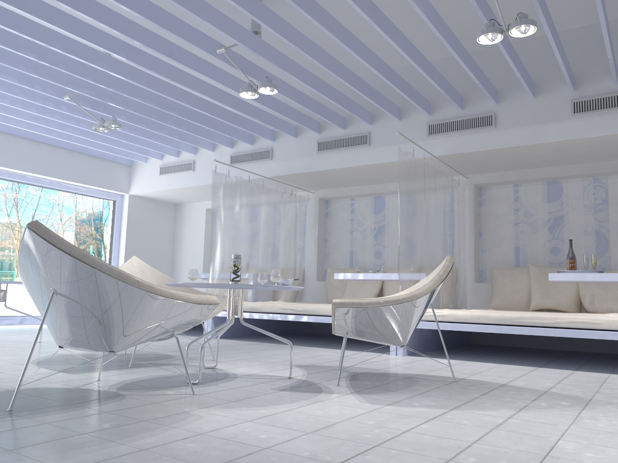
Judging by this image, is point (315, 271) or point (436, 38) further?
point (315, 271)

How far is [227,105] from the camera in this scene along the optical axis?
565 cm

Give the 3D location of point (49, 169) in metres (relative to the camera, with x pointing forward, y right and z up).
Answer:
(7.31, -3.55, 0.85)

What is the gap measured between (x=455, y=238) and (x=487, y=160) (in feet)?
3.04

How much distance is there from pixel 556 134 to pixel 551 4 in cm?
115

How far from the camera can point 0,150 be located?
6.78 metres

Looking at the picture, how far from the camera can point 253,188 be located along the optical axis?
21.5 feet

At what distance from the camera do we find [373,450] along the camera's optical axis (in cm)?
170

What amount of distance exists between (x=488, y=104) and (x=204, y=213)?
198 inches

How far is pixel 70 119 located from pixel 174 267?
3.35 m

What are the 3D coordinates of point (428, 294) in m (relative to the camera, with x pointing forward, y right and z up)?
(2.95, 0.66, -0.35)

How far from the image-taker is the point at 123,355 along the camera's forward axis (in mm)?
4027

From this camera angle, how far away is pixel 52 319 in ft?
7.84

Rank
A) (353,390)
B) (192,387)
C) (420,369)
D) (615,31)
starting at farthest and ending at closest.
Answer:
1. (615,31)
2. (420,369)
3. (353,390)
4. (192,387)

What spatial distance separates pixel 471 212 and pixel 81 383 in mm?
4904

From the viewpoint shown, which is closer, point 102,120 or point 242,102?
point 242,102

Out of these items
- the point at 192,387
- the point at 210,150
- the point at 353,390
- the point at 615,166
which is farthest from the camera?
the point at 210,150

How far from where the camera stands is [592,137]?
16.0ft

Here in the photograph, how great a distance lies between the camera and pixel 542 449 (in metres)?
1.76

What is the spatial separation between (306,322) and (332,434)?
17.8 ft

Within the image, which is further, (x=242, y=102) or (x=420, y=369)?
(x=242, y=102)

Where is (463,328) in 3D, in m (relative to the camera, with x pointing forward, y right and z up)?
(4.28, 1.24, -0.77)

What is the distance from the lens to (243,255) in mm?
6356
